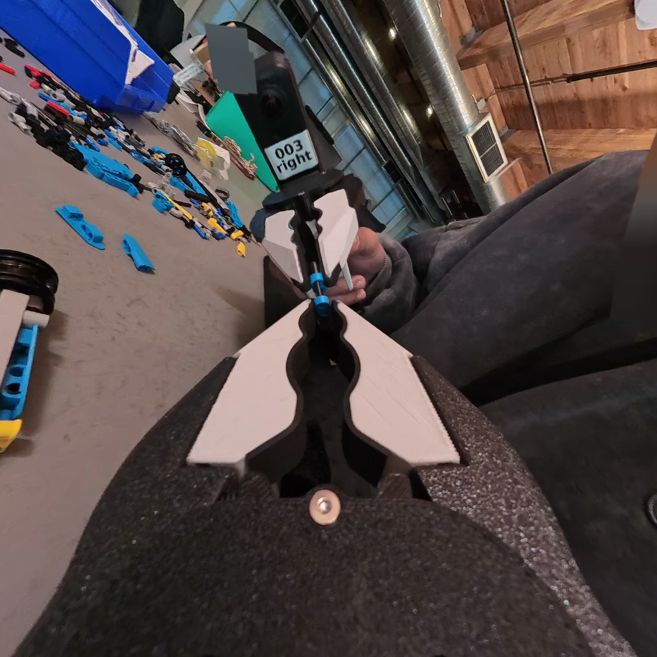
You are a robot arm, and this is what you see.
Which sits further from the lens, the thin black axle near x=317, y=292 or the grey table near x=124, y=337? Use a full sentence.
Between the grey table near x=124, y=337 and the thin black axle near x=317, y=292, the greater distance from the camera belongs to the grey table.
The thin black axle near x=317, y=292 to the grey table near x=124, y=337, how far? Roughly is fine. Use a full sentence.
The distance separating the thin black axle near x=317, y=292 and the grey table near x=124, y=337 is roughly 5 inches.
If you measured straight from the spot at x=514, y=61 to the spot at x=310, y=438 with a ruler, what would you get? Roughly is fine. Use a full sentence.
The straight-line distance between the spot at x=514, y=61 and the spot at x=310, y=438 is 179 inches.
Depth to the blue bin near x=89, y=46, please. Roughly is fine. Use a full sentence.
The z-distance from the camera to the blue bin near x=89, y=46 is 14 inches.
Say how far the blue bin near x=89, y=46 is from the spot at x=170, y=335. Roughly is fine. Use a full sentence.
The actual distance between the blue bin near x=89, y=46 and the spot at x=170, y=335 is close to 17 inches.
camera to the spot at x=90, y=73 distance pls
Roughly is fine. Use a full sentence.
Looking through the camera, the spot at x=90, y=73 is about 14 inches away.
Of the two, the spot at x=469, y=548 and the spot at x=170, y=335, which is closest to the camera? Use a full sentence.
In this photo, of the spot at x=469, y=548 and the spot at x=170, y=335, the one closer to the camera is the spot at x=469, y=548.
